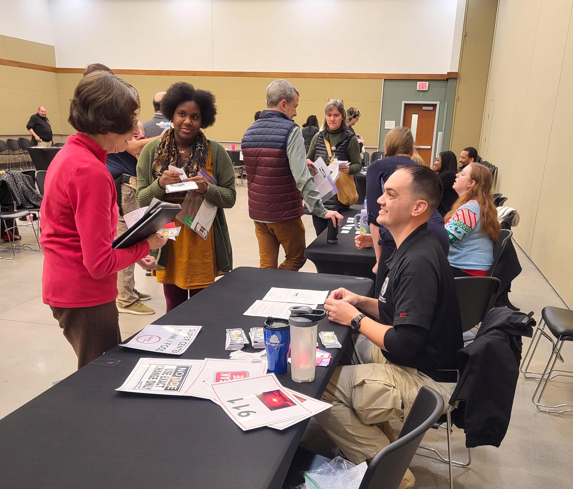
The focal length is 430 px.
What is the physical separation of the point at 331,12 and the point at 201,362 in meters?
12.2

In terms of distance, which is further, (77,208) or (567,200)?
(567,200)

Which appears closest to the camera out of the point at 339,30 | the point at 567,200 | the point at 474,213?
the point at 474,213

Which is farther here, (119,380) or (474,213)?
(474,213)

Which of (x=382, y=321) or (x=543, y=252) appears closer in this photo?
(x=382, y=321)

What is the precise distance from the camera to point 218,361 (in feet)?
4.35

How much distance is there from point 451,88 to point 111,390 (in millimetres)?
11907

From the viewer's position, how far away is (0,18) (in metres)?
11.6

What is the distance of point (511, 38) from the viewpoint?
7898mm

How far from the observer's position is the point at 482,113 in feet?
36.6

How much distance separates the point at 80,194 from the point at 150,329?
1.74 feet

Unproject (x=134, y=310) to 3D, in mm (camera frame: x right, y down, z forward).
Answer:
(-1238, 543, 3514)

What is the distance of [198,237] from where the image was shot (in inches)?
93.7

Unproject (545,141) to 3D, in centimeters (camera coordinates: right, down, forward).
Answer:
(297, -118, 493)

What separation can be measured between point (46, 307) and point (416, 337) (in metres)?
3.33

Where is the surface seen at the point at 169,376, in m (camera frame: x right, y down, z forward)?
(-0.34, 0.38, 1.25)

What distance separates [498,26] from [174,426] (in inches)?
460

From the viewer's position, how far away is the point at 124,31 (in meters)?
12.6

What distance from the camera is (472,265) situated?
9.45 ft

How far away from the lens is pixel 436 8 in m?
10.9

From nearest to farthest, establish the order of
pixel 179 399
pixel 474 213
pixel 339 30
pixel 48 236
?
1. pixel 179 399
2. pixel 48 236
3. pixel 474 213
4. pixel 339 30

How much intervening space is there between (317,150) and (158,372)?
10.9 ft

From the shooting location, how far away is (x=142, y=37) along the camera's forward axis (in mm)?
12523
